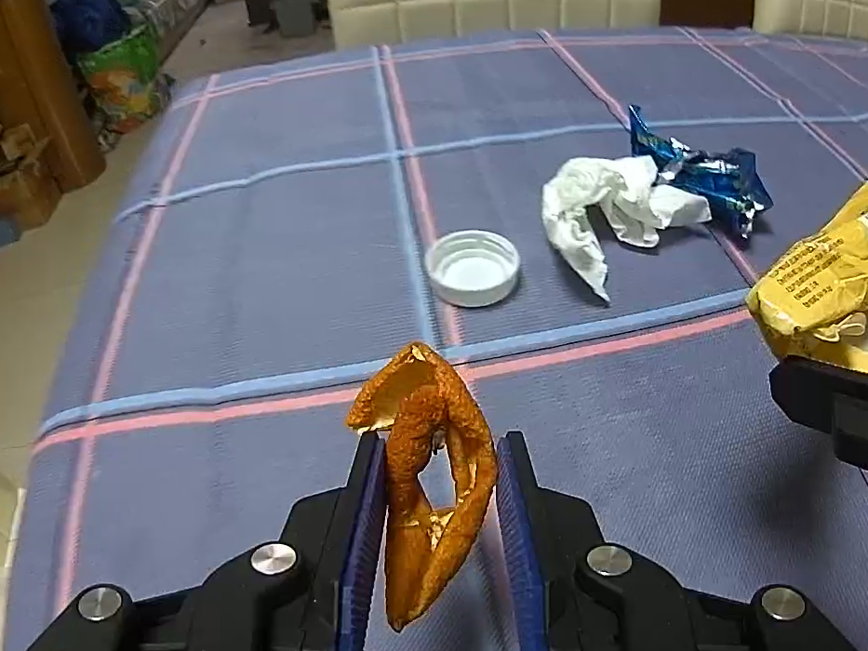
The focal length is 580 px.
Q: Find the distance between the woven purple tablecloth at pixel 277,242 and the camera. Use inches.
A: 11.1 inches
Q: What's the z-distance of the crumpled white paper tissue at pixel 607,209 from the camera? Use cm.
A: 26.0 centimetres
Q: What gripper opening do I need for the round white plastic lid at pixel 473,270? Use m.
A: 0.042 metres
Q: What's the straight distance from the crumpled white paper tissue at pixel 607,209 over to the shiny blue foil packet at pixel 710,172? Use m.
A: 0.064 metres
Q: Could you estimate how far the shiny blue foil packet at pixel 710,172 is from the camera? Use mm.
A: 266 millimetres
